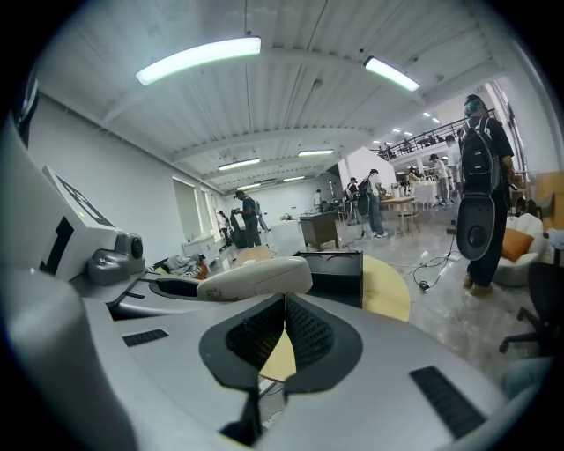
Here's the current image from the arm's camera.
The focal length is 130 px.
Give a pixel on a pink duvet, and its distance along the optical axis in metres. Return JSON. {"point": null, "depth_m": null}
